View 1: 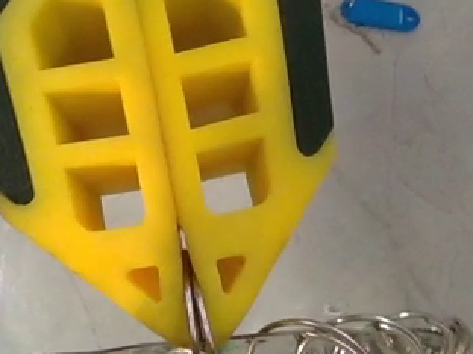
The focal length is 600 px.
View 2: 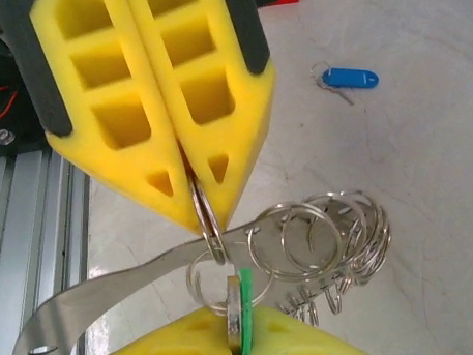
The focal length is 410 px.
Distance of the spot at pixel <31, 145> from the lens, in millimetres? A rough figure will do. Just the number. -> 330
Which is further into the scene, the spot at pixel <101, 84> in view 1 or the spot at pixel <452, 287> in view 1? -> spot at pixel <452, 287> in view 1
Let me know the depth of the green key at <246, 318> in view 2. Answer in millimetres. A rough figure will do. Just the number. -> 75
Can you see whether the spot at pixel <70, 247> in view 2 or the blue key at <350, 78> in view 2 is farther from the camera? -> blue key at <350, 78> in view 2
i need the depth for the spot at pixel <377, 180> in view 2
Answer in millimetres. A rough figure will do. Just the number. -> 303
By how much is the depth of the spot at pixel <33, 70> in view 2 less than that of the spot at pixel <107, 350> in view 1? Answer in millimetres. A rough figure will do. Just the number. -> 182
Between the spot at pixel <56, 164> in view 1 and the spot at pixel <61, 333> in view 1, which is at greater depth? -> spot at pixel <61, 333> in view 1
